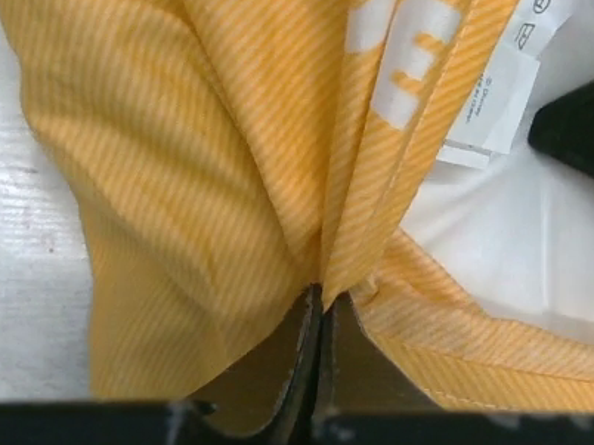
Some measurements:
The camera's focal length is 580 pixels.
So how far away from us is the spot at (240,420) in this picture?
6.8 centimetres.
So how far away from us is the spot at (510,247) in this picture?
17.4 centimetres.
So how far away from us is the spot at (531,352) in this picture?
17.0 centimetres.
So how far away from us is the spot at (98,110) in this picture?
15.0 centimetres.
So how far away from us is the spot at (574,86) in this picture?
16.4 centimetres.
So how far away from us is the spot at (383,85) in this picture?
12.6 centimetres.
